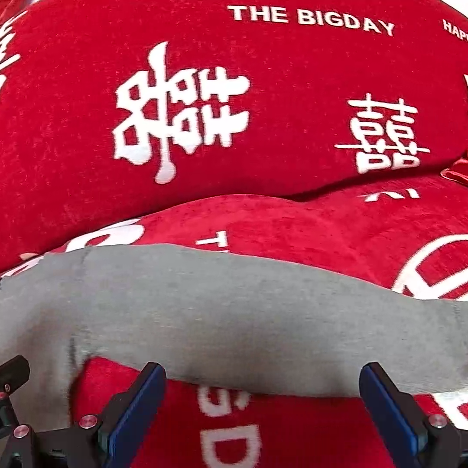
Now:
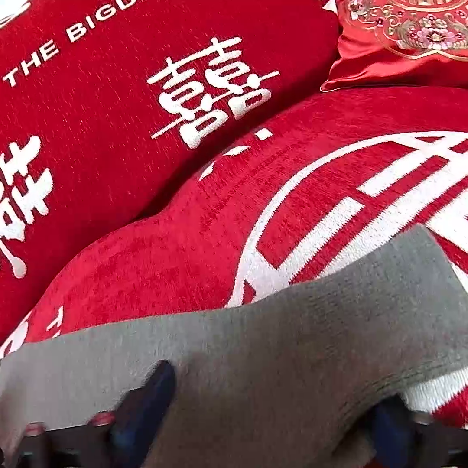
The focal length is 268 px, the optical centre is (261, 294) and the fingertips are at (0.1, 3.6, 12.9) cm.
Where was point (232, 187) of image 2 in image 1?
[393, 220]
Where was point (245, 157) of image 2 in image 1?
[401, 204]
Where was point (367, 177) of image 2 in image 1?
out of view
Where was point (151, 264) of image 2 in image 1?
[331, 242]
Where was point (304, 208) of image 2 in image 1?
[449, 260]
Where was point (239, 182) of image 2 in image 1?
[399, 220]
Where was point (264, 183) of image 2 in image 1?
[421, 231]
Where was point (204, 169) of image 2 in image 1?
[361, 192]
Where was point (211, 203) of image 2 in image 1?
[375, 223]
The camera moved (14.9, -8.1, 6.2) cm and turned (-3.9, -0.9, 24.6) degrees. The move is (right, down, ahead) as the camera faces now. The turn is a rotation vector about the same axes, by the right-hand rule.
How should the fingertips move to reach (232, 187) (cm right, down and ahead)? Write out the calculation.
In image 1: (393, 220)
Lens distortion: too large to triangulate
Depth by eye ≈ 24.5 cm
Right of the camera ≈ -2.9 cm
Down from the camera ≈ -10.5 cm
Offset = (right, down, depth) - fingertips = (-2.9, -10.5, 24.5) - (0.1, 3.6, 12.9) = (-3.0, -14.1, 11.6) cm
Between the fingers? no
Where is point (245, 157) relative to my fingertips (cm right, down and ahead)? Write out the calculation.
In image 1: (401, 204)
Lens distortion: too large to triangulate
Depth by eye ≈ 26.1 cm
Right of the camera ≈ -1.7 cm
Down from the camera ≈ -14.7 cm
Offset = (right, down, depth) - fingertips = (-1.7, -14.7, 26.1) - (0.1, 3.6, 12.9) = (-1.8, -18.3, 13.2) cm
Between the fingers? no
